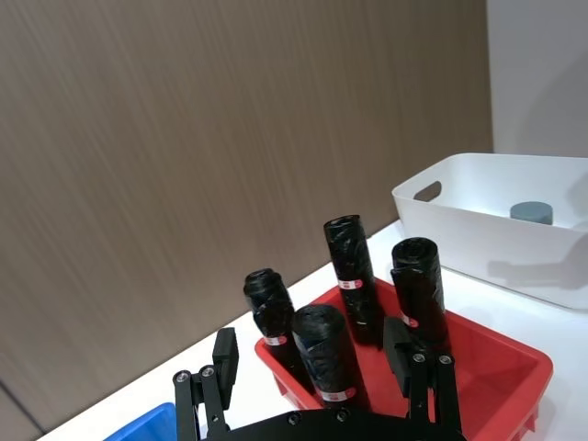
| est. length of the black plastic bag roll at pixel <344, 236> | 16 centimeters |
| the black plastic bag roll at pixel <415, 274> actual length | 11 centimeters |
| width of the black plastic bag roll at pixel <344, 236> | 4 centimeters |
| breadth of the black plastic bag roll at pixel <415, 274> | 4 centimeters |
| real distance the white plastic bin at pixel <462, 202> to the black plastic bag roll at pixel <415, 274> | 42 centimeters |
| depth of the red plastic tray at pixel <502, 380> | 35 centimeters |
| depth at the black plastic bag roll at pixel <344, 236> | 41 centimeters |
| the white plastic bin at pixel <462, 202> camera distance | 68 centimeters |
